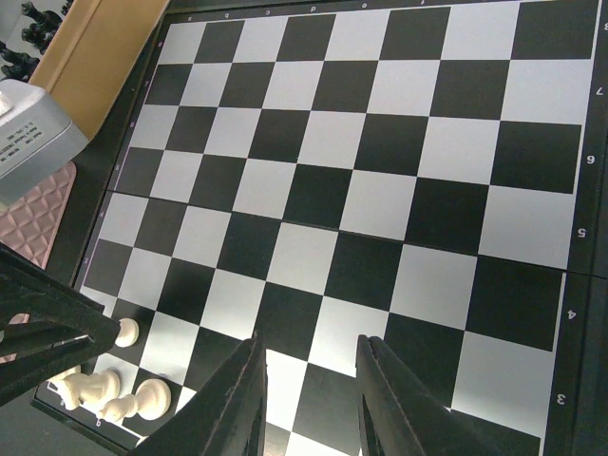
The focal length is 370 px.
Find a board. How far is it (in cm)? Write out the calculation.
Location: (380, 142)
Edges: (95, 226), (595, 229)
Span in the image = sqrt((595 - 95)**2 + (229 - 226)**2) = 500 px
Actual span ~ 26.9 cm
Depth = focal length * actual span / span in the image = 370 * 26.9 / 500 = 19.9 cm
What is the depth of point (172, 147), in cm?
23.5
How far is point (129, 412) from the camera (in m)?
0.173
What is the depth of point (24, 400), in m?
0.248
